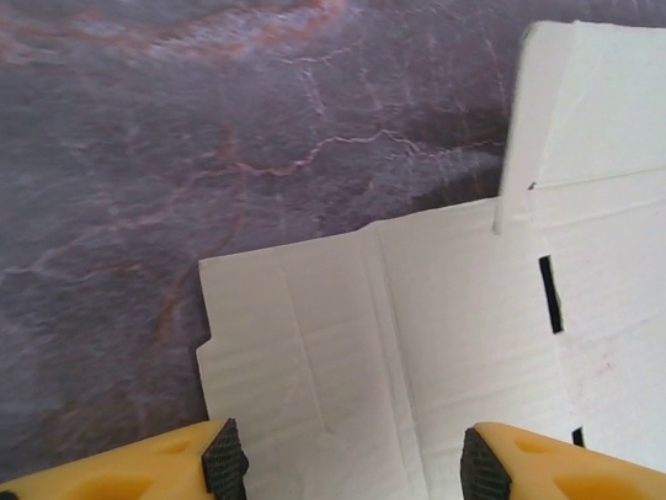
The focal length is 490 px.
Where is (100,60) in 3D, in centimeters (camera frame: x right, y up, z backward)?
(-4.5, 3.7, -9.5)

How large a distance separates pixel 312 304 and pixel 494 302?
4.5cm

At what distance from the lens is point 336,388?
10.8cm

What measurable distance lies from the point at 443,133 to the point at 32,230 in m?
0.095

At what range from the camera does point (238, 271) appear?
102mm

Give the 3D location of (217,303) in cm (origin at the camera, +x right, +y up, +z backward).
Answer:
(-2.4, -1.1, -10.0)

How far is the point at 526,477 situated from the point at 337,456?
5.0cm

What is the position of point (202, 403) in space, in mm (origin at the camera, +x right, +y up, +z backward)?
(-26, -31, -97)

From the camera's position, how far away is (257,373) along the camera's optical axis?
10.2cm

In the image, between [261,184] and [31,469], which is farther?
[261,184]

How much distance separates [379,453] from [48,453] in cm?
6.6

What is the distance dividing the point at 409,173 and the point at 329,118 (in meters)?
0.024

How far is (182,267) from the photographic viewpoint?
0.098 meters

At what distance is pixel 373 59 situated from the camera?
0.120 metres

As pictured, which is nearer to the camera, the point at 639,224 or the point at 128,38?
the point at 128,38

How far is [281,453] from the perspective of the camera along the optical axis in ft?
0.335

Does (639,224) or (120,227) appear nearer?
(120,227)

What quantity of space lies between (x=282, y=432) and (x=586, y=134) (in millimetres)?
107

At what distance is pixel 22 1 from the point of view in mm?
91

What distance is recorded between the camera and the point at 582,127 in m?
0.125

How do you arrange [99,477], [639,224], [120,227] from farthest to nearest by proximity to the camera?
1. [639,224]
2. [120,227]
3. [99,477]

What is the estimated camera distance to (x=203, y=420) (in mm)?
97

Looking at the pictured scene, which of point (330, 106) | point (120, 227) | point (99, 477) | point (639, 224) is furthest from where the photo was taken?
point (639, 224)
